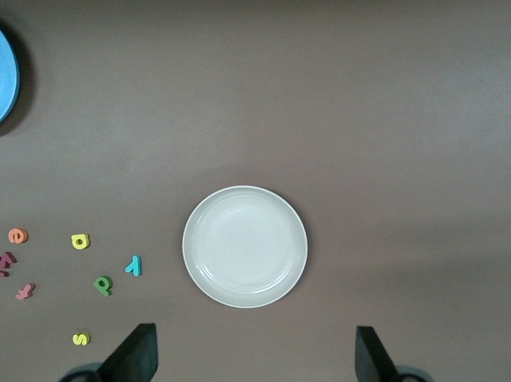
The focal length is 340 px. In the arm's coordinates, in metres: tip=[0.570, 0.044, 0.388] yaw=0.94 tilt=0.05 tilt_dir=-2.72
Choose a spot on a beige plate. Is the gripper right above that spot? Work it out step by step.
Beige plate: pixel (245, 247)
Spot straight below the gripper: (282, 225)
Offset right in the image ≈ -0.061 m
Offset up in the image ≈ -0.036 m
Image right, in the arm's axes = (cos(yaw), sin(yaw)) = (cos(0.94), sin(0.94)) = (0.590, 0.808)
Image up, in the arm's axes = (-sin(yaw), cos(yaw)) = (-0.808, 0.590)
Move = offset right × image right + offset up × image up = -0.061 × (0.590, 0.808) + (-0.036) × (-0.808, 0.590) = (-0.007, -0.071) m
Target = tip + move = (0.570, 0.044) + (-0.007, -0.071) = (0.563, -0.027) m
Length of the move = √((-0.007)² + (-0.071)²) = 0.071 m
Lined up (within 0.02 m)? 0.071 ≥ 0.02, so no
